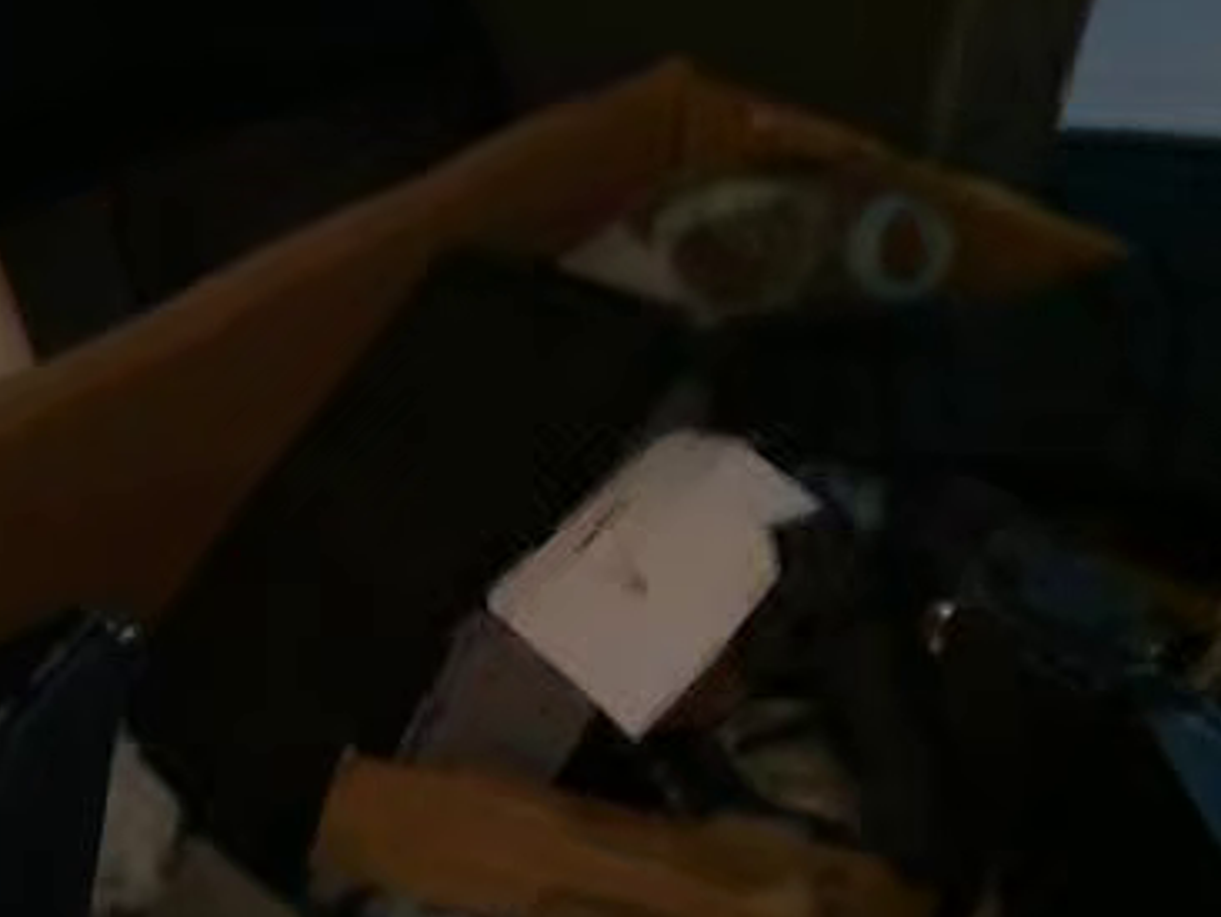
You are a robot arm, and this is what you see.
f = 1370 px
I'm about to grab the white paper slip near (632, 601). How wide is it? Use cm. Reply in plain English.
For the white paper slip near (632, 601), the width is 7.6 cm.
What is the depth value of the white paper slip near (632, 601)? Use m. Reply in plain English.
The range from the camera to the white paper slip near (632, 601) is 0.347 m.
